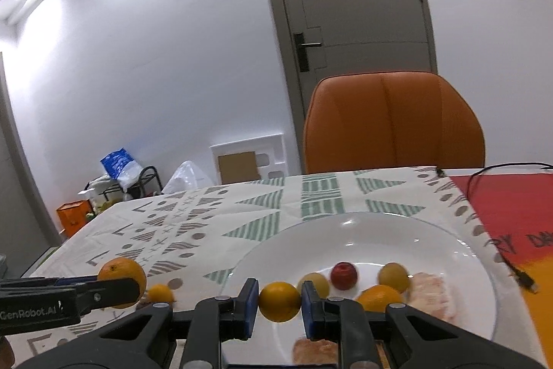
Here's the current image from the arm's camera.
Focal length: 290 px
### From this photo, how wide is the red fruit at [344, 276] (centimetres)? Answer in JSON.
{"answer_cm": 2.5}

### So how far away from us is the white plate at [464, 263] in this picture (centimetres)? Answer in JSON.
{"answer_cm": 19.2}

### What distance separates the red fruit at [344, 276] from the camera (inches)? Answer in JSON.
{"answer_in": 9.0}

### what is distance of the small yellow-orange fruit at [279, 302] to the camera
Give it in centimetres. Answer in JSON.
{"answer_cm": 12.1}

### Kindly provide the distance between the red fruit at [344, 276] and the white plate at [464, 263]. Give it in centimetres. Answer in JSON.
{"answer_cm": 10.2}

